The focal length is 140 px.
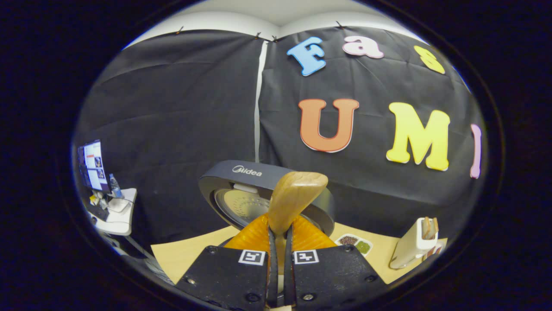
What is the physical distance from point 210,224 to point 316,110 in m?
1.153

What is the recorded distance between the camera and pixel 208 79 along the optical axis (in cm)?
68.4

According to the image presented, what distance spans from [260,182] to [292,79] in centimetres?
81.7

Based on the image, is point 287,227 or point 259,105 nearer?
point 287,227

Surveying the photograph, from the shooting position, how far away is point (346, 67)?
0.518m

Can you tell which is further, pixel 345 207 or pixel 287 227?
pixel 345 207

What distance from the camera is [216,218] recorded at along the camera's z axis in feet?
3.007

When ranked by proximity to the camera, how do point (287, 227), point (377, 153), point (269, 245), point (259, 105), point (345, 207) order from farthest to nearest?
1. point (259, 105)
2. point (345, 207)
3. point (377, 153)
4. point (287, 227)
5. point (269, 245)

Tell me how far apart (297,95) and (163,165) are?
0.935 m

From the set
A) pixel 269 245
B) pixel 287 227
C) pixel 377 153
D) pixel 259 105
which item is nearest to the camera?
pixel 269 245

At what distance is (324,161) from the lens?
2.189ft

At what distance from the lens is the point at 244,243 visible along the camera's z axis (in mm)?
82

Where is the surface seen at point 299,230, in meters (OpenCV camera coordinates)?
(0.019, 0.069, 0.103)

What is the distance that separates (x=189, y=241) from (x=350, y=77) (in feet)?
3.528

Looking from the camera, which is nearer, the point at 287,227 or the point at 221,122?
the point at 287,227

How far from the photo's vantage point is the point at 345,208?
59.1 centimetres

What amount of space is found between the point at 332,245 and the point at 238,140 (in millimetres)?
785

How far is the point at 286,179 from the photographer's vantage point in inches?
3.55

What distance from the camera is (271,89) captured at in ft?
2.496

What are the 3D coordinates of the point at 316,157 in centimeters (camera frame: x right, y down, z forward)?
(20.2, -0.5, 69.1)

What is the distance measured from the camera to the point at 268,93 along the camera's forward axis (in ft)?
2.549

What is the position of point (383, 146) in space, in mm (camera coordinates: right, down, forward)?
(470, -63, 479)

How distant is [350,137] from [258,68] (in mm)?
784
